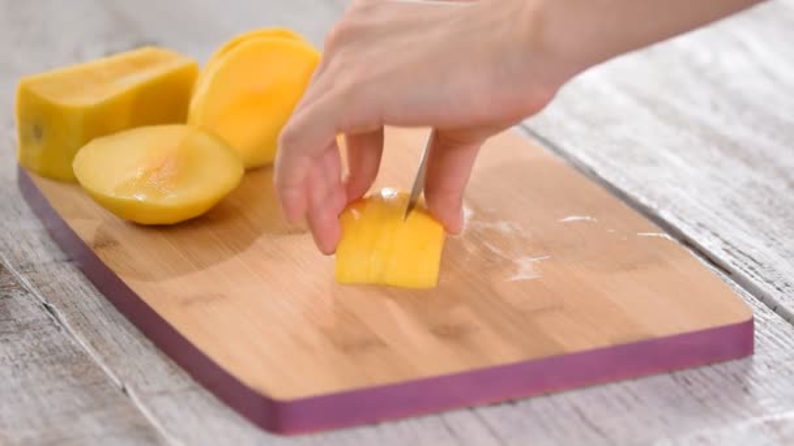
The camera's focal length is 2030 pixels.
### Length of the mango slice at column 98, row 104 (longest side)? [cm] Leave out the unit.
10.0

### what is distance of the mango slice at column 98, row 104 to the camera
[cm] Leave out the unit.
104.5

